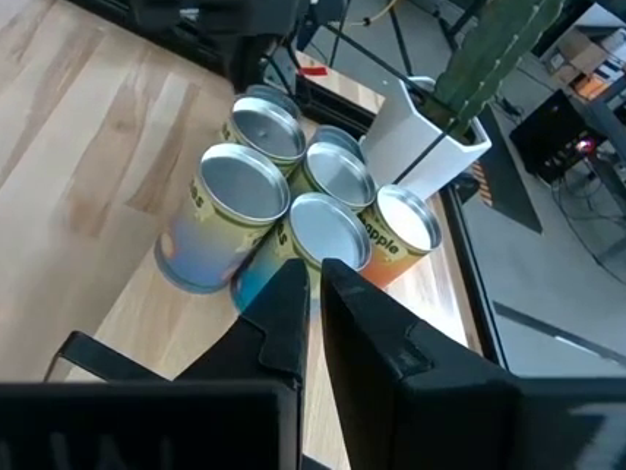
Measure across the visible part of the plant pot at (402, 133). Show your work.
True size ~ 12.6 cm
Edges: (372, 125), (465, 169)
Size in pixels = sqrt((465 - 372)**2 + (169 - 125)**2) = 103 px
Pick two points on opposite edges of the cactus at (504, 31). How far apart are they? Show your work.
True size ~ 6.1 cm
Edges: (482, 13), (527, 50)
Size in pixels = sqrt((527 - 482)**2 + (50 - 13)**2) = 58 px
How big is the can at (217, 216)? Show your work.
True size ~ 11.2 cm
Edges: (168, 277), (265, 157)
Size in pixels = sqrt((265 - 168)**2 + (277 - 157)**2) = 154 px
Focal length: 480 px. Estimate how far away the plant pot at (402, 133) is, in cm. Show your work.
Distance from the camera = focal length * true size / size in pixels = 480 * 12.6 / 103 = 58.7 cm
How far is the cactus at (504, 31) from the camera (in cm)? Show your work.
Distance from the camera = focal length * true size / size in pixels = 480 * 6.1 / 58 = 50.5 cm
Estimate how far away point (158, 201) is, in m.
0.455
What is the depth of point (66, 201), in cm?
40.5
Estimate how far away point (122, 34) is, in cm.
59.5
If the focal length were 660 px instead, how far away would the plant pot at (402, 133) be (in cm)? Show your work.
Distance from the camera = focal length * true size / size in pixels = 660 * 12.6 / 103 = 80.7 cm
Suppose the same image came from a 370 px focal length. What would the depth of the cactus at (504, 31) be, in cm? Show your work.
Distance from the camera = focal length * true size / size in pixels = 370 * 6.1 / 58 = 38.9 cm
